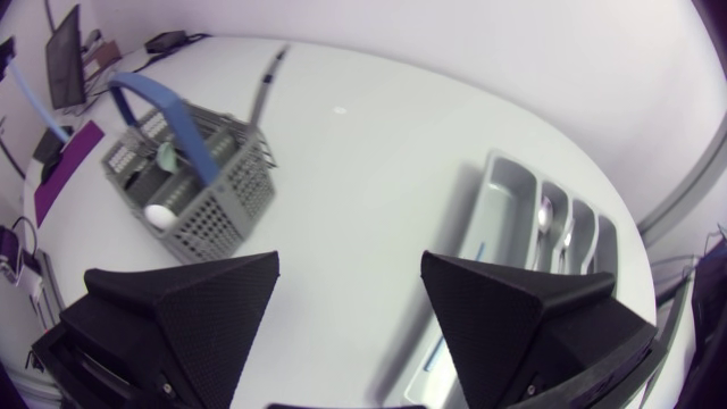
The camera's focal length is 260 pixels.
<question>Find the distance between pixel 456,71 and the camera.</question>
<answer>Approx. 22.0in</answer>
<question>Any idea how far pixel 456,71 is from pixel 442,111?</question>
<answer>Approx. 7.3in</answer>
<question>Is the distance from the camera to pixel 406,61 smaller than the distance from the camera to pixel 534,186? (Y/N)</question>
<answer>N</answer>
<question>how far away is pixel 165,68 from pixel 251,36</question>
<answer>Approx. 12.9in</answer>
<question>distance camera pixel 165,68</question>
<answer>Approx. 25.2in</answer>
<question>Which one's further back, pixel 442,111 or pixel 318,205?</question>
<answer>Pixel 442,111</answer>
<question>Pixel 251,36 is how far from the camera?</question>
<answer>Approx. 28.7in</answer>
